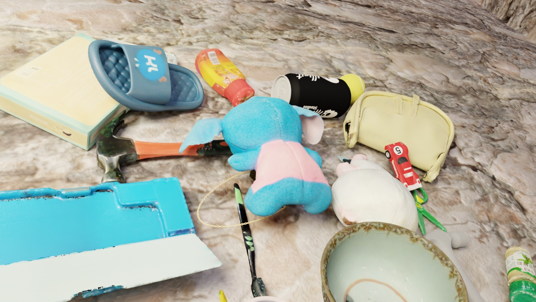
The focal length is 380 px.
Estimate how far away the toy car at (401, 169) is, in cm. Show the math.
Opposite edges: (393, 143), (411, 190)
Real size ≈ 9.2 cm
Apparent size = √((411 − 393)² + (190 − 143)²) = 50 px
Distance from the camera = focal length × real size / apparent size = 380 × 9.2 / 50 = 69.9 cm
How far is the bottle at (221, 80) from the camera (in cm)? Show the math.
Opposite edges: (199, 52), (246, 99)
Real size ≈ 12.6 cm
Apparent size = √((246 − 199)² + (99 − 52)²) = 66 px
Distance from the camera = focal length × real size / apparent size = 380 × 12.6 / 66 = 72.5 cm
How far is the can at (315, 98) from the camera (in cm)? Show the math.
Opposite edges: (271, 90), (350, 101)
Real size ≈ 15.8 cm
Apparent size = √((350 − 271)² + (101 − 90)²) = 80 px
Distance from the camera = focal length × real size / apparent size = 380 × 15.8 / 80 = 75.0 cm
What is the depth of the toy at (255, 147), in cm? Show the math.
Opposite edges: (180, 152), (317, 153)
Real size ≈ 19.3 cm
Apparent size = √((317 − 180)² + (153 − 152)²) = 137 px
Distance from the camera = focal length × real size / apparent size = 380 × 19.3 / 137 = 53.5 cm
